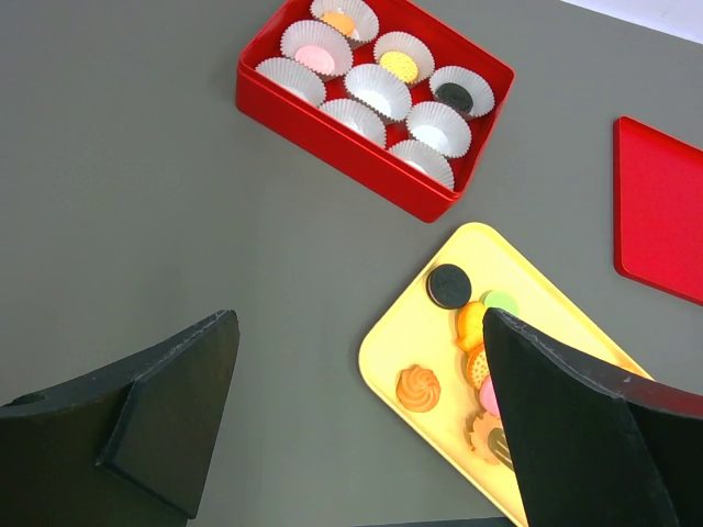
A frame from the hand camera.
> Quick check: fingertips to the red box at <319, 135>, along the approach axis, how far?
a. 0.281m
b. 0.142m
a.
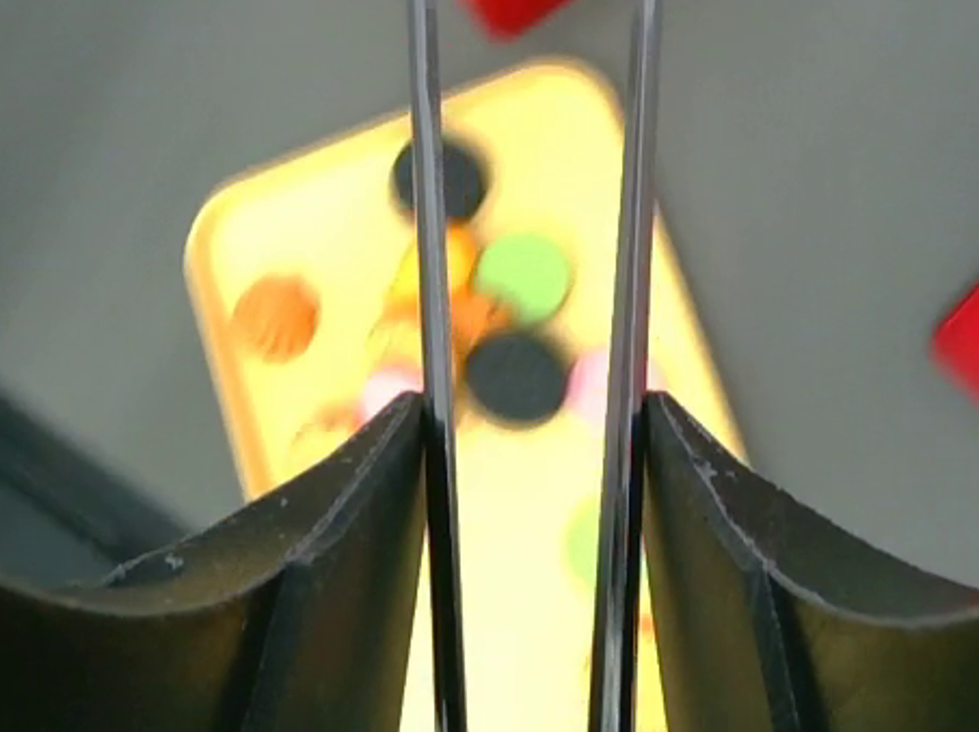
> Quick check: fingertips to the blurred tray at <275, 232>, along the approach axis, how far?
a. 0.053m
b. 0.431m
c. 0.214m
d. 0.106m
c.
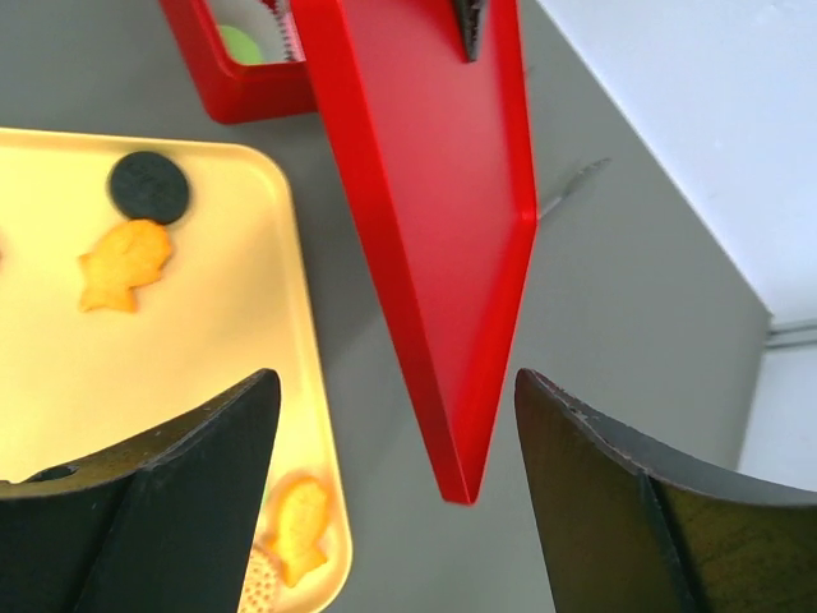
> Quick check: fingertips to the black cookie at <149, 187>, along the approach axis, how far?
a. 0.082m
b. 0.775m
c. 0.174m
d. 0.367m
c.
